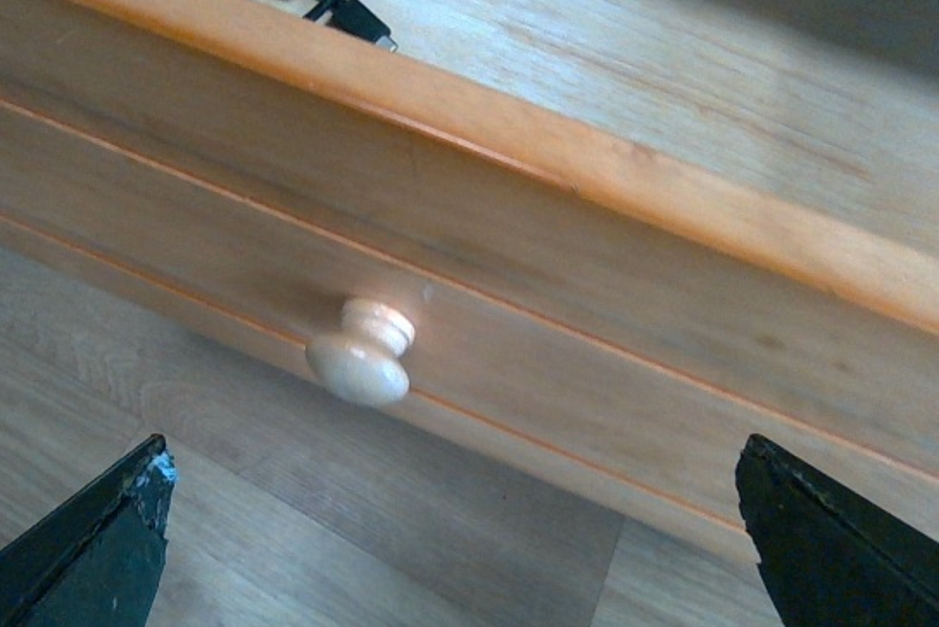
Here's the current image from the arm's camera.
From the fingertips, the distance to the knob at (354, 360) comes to 54 millimeters.
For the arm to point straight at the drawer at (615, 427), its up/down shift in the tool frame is 39 millimeters down.
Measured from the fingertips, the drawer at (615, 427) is 80 millimeters away.
